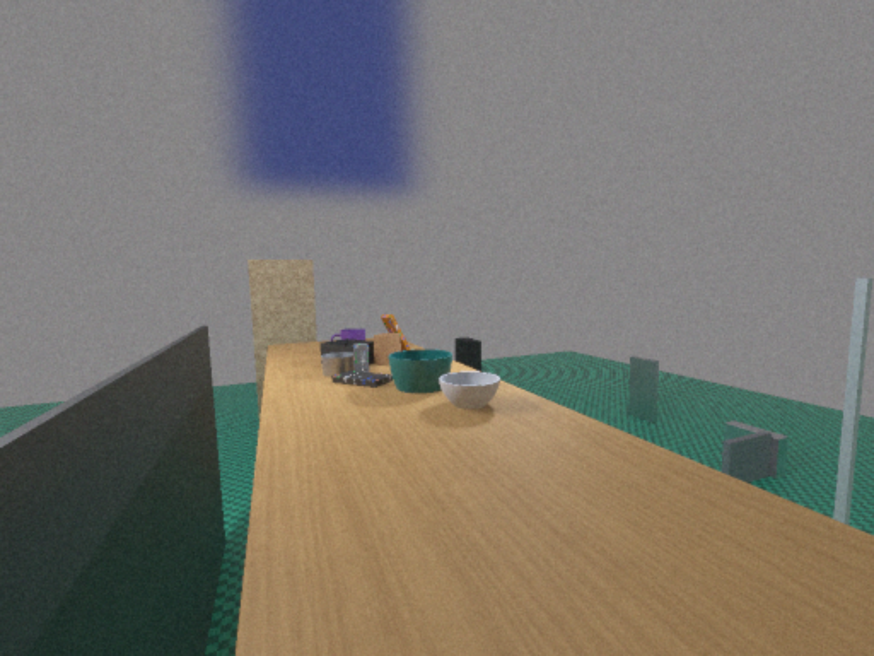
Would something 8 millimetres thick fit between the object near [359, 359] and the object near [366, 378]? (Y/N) Y
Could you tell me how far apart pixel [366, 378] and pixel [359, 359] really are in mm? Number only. 127
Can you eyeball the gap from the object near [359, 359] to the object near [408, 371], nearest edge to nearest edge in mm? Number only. 141
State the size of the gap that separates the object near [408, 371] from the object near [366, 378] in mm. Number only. 33
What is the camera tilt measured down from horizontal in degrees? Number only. 6
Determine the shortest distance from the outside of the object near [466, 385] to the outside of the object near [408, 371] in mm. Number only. 52
